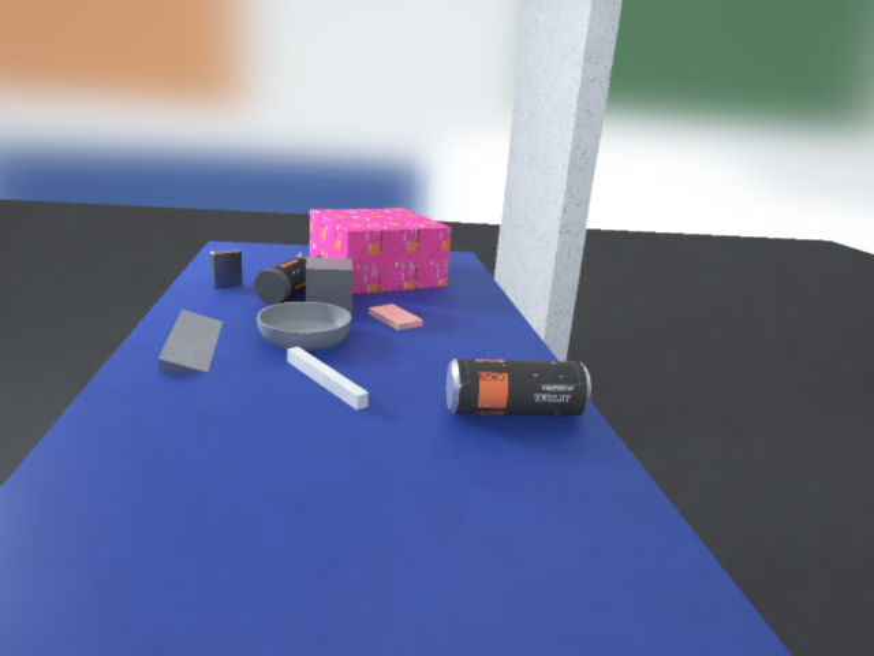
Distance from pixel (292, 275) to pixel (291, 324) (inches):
4.4
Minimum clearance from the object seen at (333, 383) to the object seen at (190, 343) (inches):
3.2
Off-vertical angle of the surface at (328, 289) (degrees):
0
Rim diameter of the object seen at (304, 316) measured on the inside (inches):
4.2
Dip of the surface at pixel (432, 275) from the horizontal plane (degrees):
90
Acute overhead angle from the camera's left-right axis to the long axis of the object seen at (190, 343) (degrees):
78
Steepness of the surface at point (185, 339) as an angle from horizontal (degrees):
19
